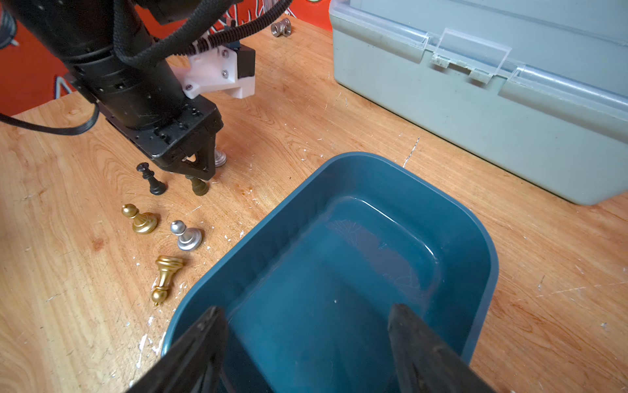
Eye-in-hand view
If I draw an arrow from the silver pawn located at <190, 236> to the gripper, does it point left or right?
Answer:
right
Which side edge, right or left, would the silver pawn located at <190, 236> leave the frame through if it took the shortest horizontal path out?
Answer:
left
